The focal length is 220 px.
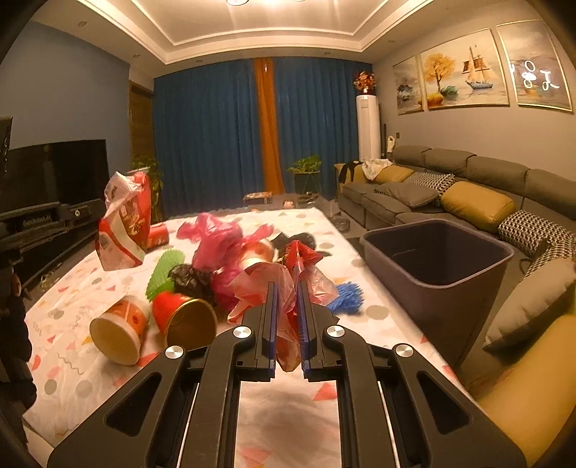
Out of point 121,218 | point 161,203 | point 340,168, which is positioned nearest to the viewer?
point 121,218

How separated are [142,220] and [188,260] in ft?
0.859

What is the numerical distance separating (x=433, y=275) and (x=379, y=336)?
0.291 metres

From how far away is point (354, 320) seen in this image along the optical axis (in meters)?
0.261

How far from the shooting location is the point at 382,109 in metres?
2.923

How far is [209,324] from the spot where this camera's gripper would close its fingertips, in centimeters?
15.4

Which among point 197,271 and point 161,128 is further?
point 161,128

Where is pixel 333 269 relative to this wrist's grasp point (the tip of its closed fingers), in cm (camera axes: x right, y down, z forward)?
(8.1, 2.3, 25.5)

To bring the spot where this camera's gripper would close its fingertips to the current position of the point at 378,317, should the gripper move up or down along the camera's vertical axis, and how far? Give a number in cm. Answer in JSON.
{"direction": "down", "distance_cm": 7.1}

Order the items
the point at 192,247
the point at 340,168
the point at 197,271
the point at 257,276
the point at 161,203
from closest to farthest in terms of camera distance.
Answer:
the point at 257,276 < the point at 197,271 < the point at 192,247 < the point at 340,168 < the point at 161,203

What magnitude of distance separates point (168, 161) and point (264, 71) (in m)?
2.060

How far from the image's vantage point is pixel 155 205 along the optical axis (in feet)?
7.290

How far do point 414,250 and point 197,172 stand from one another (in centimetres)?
333.9

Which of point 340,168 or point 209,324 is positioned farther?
point 340,168

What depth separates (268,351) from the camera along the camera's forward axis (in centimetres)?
6.9

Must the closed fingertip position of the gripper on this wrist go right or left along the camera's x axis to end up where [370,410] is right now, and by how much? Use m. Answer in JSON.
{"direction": "right", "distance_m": 0.019}

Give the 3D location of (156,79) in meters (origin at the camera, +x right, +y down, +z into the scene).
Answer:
(-2.139, -2.568, 2.498)

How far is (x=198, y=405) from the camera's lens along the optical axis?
0.040 m

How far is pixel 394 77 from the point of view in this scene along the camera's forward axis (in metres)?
2.344

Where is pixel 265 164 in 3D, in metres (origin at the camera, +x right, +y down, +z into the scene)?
(-0.321, -1.070, 3.223)

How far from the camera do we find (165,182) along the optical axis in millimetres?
3119

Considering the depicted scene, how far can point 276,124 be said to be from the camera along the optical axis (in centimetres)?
304.8

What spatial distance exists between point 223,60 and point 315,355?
3.800 metres

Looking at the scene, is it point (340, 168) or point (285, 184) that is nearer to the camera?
point (340, 168)

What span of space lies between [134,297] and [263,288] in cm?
25.0

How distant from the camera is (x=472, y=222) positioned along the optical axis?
116.8 cm

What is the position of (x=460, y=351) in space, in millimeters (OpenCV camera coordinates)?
(318, 210, 270)
